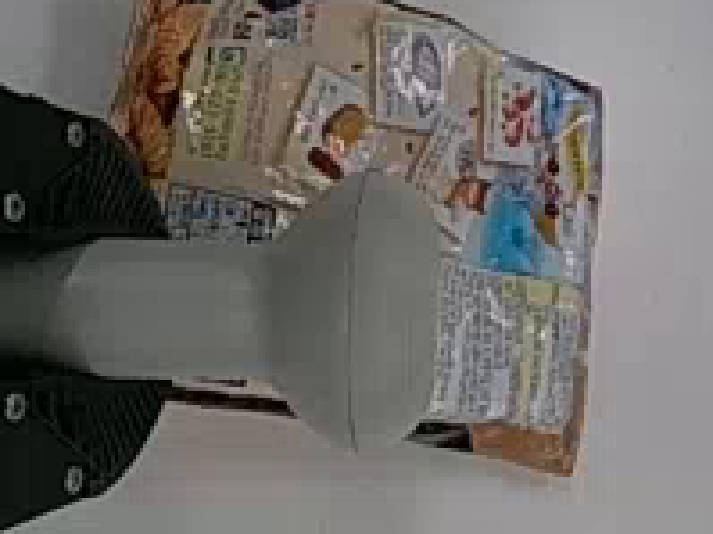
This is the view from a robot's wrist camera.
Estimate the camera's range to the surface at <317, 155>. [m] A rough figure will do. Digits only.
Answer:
0.27
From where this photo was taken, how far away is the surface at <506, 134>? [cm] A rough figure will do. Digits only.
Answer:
31
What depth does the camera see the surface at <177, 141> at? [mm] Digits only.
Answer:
253
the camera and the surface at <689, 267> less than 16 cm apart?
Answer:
no
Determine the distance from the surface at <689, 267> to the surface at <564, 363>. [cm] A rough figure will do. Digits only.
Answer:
12
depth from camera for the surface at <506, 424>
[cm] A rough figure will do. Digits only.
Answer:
30
